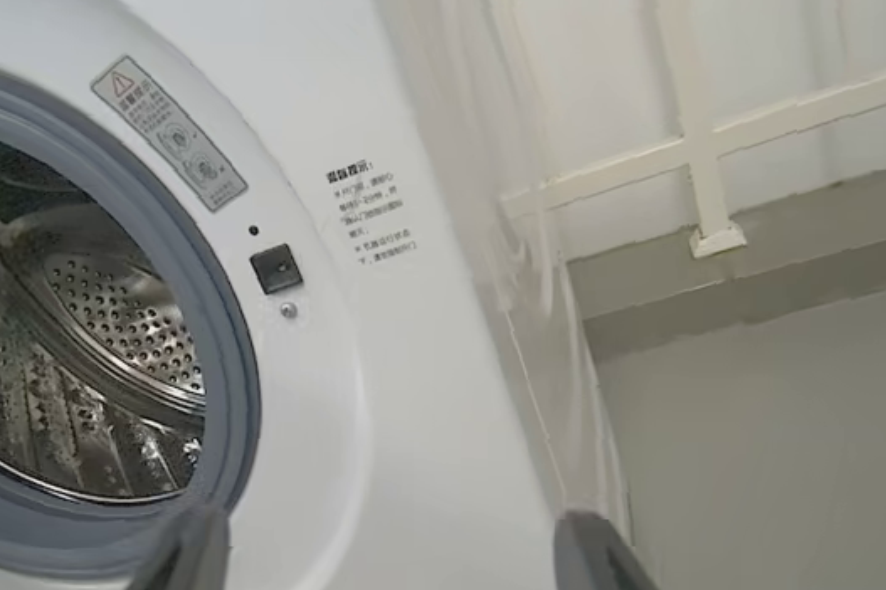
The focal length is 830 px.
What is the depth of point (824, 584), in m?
0.644
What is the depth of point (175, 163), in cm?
36.9
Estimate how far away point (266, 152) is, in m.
0.356
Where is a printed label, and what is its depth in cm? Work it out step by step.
Position in the image: (123, 84)
Endpoints: (107, 68), (233, 197)
Apparent span = sqrt((233 - 107)^2 + (197 - 68)^2) = 180 px
True span: about 7.6 cm
Distance = focal length * true span / apparent span = 830 * 7.6 / 180 = 35.0 cm
